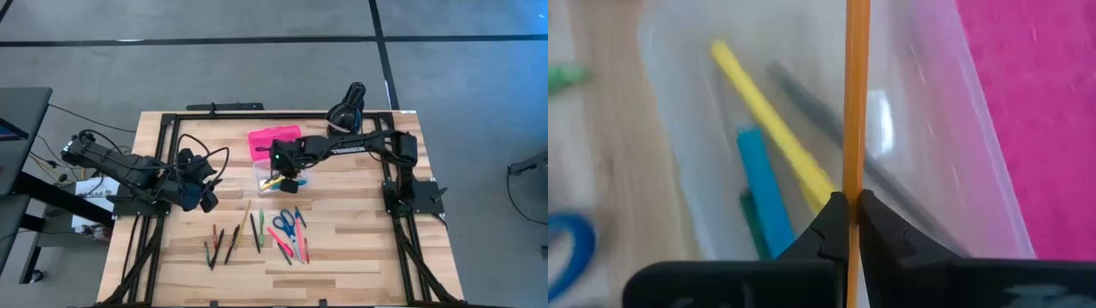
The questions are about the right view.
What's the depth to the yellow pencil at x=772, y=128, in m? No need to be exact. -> roughly 0.14m
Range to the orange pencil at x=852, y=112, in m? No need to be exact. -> roughly 0.10m
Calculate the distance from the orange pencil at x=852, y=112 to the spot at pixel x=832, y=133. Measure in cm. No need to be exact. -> roughly 5cm
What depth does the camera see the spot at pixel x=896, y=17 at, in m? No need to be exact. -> roughly 0.15m
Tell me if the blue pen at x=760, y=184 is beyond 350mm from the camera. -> nope
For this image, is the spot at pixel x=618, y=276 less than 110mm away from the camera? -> nope
